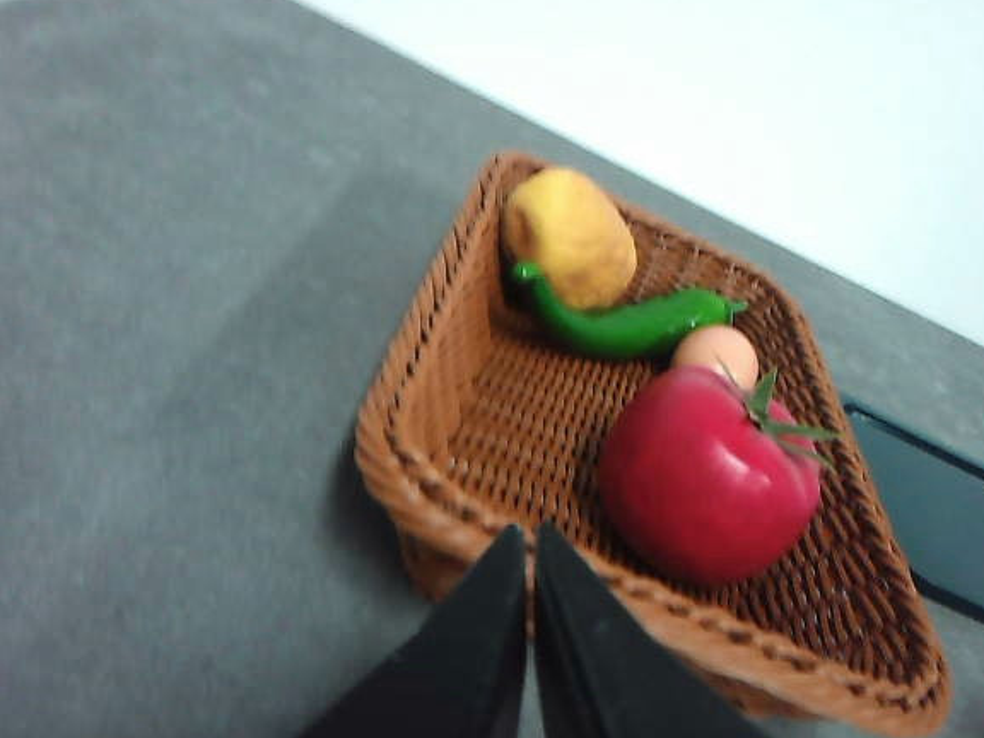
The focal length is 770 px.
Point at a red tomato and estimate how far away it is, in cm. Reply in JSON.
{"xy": [706, 496], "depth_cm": 25.7}
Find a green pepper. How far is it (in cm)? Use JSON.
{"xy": [644, 328], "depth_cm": 39.4}
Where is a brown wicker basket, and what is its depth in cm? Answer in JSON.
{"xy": [486, 422], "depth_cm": 32.2}
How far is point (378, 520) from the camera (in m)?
0.27
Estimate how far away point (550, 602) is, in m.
0.10
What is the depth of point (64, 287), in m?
0.28
